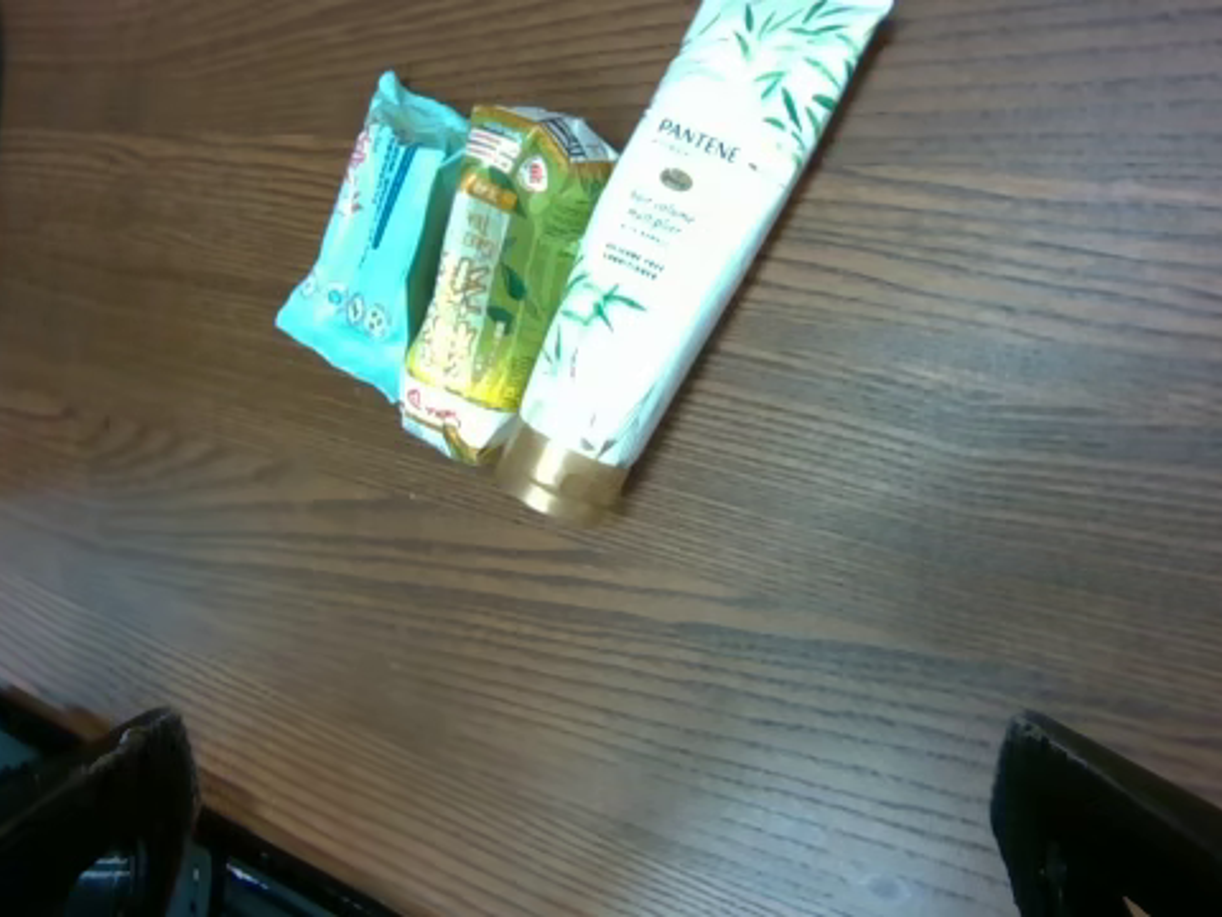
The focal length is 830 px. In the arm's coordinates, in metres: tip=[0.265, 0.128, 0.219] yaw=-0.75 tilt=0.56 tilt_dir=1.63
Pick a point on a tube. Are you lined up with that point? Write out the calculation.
Tube: pixel (759, 75)
Spot straight below the gripper: (852, 522)
Gap right in the image ~ -0.031 m
Gap up in the image ~ 0.157 m
Image right, in the arm's axes = (cos(yaw), sin(yaw)) = (cos(-0.75), sin(-0.75)) = (0.732, -0.682)
Image up, in the arm's axes = (-sin(yaw), cos(yaw)) = (0.682, 0.732)
Move = gap right * image right + gap up * image up = -0.031 * (0.732, -0.682) + 0.157 * (0.682, 0.732) = (0.084, 0.136) m
Target = tip + move = (0.265, 0.128) + (0.084, 0.136) = (0.349, 0.264) m
Distance to move = sqrt(0.084**2 + 0.136**2) = 0.160 m
Lined up (within 0.02 m)? 0.160 >= 0.02, so no
